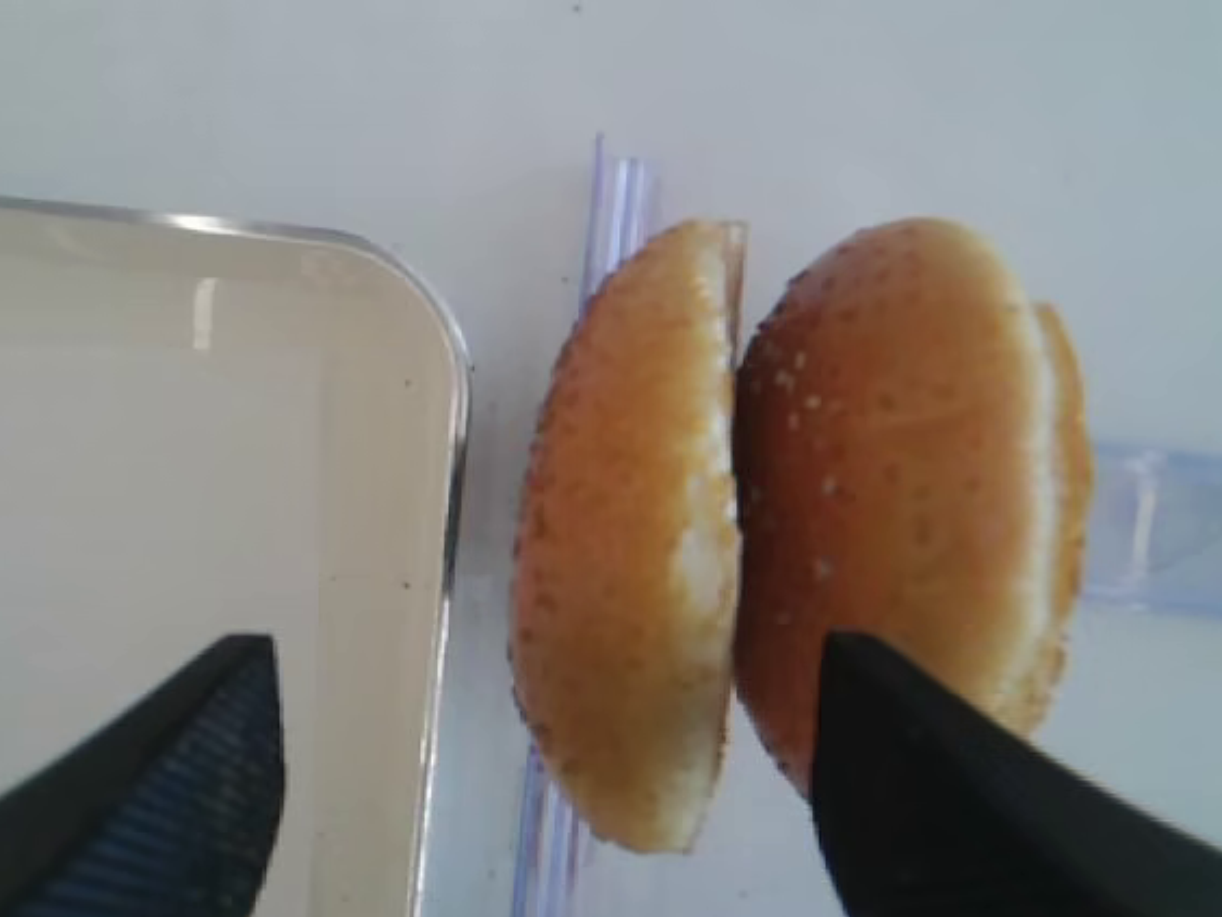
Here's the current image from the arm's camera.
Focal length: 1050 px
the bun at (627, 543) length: 8cm
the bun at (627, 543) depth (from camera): 13cm
